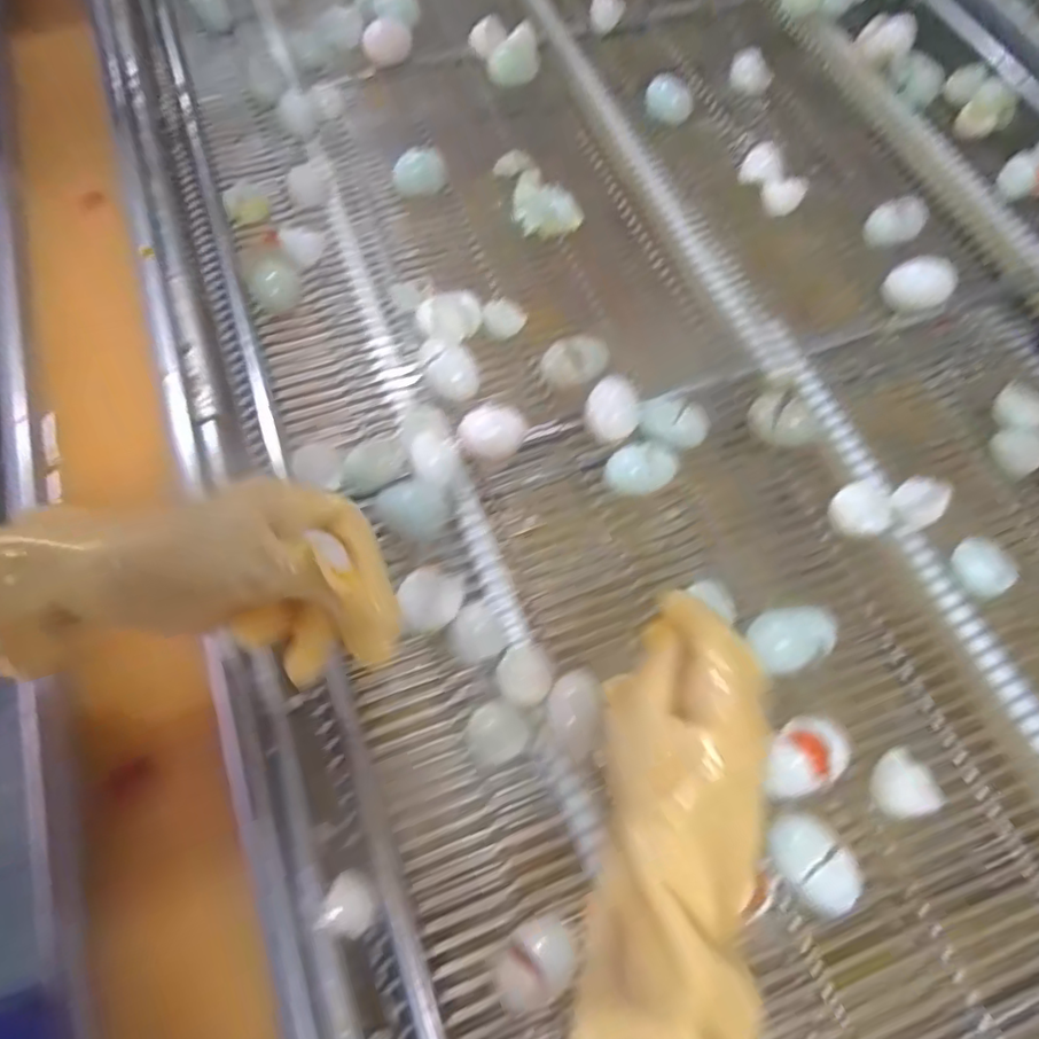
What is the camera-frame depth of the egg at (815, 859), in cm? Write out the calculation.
Edge pixels: (774, 819), (853, 909)
Physical size across the view ≈ 7.7 cm
Apparent size = sqrt((853 - 774)^2 + (909 - 819)^2) = 120 px
Focal length ≈ 680 px
Distance = focal length * physical size / apparent size = 680 * 7.7 / 120 = 43.6 cm
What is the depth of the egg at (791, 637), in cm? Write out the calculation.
Edge pixels: (746, 639), (837, 639)
Physical size across the view ≈ 6.8 cm
Apparent size = 837 - 746 = 91 px
Distance = focal length * physical size / apparent size = 680 * 6.8 / 91 = 50.8 cm
